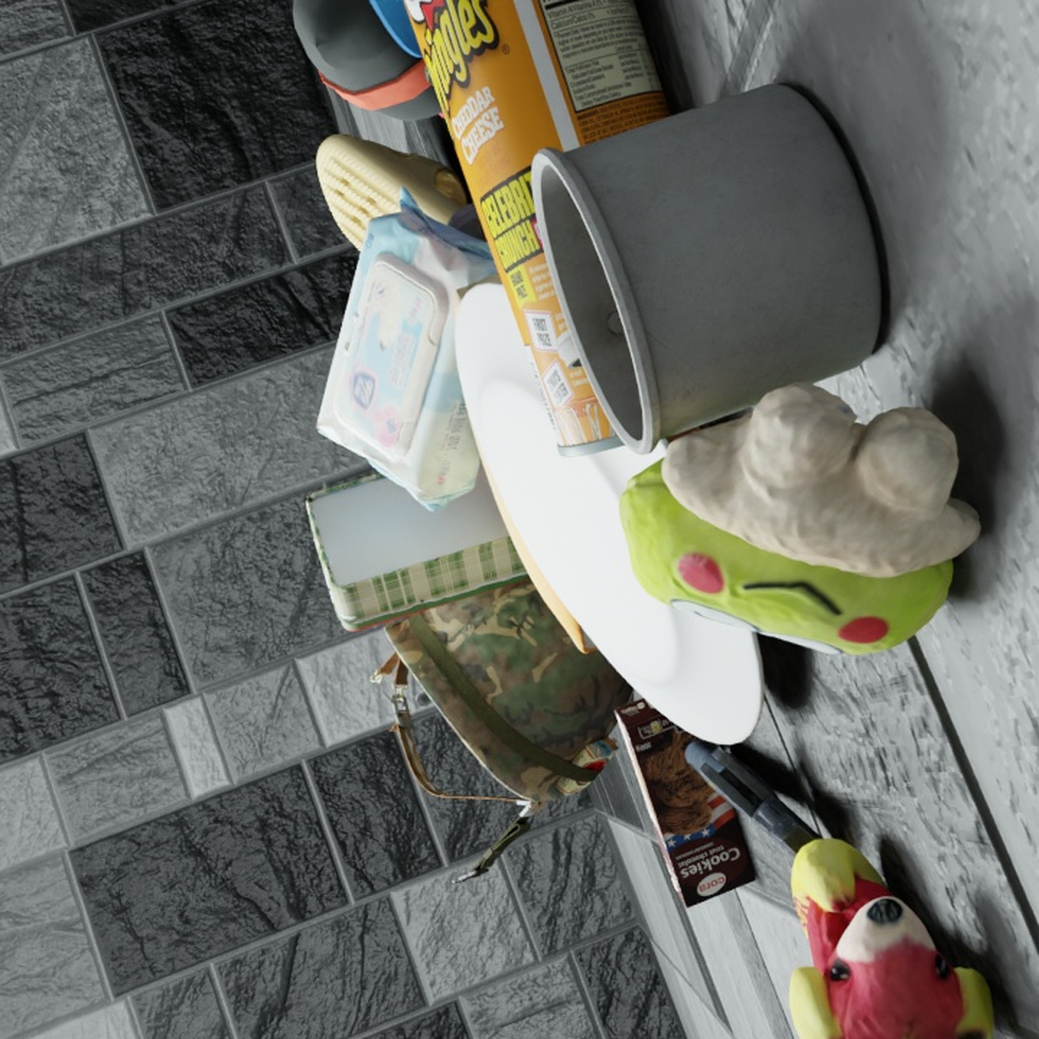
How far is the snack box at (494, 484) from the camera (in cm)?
79.0
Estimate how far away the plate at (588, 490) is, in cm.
61.7
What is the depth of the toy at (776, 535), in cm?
34.3
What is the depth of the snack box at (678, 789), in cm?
88.0
